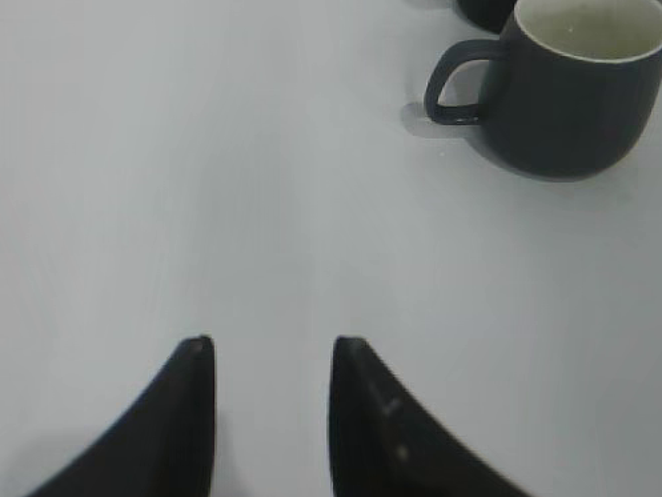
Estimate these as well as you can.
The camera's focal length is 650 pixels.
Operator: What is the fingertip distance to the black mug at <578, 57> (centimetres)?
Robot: 28.0 centimetres.
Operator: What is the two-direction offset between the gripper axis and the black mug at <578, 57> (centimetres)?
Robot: Right by 15.5 centimetres; up by 2.9 centimetres.
